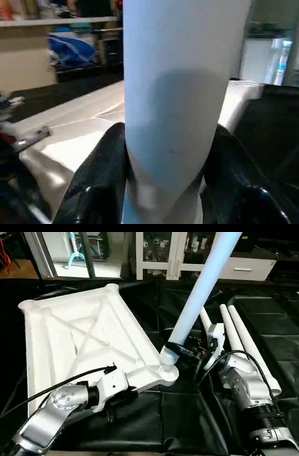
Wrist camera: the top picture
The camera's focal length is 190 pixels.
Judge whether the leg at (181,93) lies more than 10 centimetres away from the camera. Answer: nope
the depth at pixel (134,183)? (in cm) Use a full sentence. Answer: Pixel (134,183) lies at roughly 7.9 centimetres from the camera.
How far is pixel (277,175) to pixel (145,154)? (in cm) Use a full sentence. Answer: As the crow flies, pixel (277,175) to pixel (145,154) is 22.8 centimetres.
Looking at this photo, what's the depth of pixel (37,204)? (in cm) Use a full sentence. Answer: In camera coordinates, pixel (37,204) has a depth of 19.7 centimetres.
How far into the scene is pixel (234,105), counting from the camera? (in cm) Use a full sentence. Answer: The range from the camera to pixel (234,105) is 37.8 centimetres.
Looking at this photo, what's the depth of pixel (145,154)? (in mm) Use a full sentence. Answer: Seen from the camera, pixel (145,154) lies at a depth of 69 millimetres.
